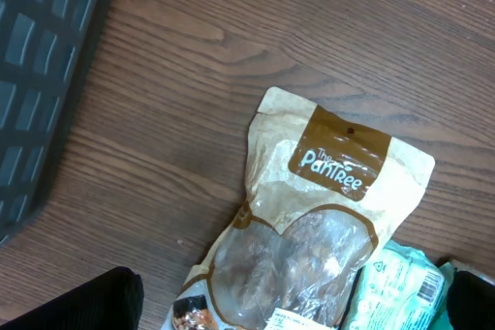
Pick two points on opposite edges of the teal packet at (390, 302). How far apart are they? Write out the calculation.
True size ≈ 7.1 cm
Edge pixels: (355, 290), (432, 318)
Size in the image = √((432 - 355)² + (318 - 290)²) = 82 px
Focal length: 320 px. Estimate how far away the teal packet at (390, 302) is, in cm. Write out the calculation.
Depth = focal length × true size / size in the image = 320 × 7.1 / 82 = 27.7 cm
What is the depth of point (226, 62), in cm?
26.9
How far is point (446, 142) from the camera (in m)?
0.29
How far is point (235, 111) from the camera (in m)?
0.27
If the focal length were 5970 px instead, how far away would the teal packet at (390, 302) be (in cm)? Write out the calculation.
Depth = focal length × true size / size in the image = 5970 × 7.1 / 82 = 516.9 cm
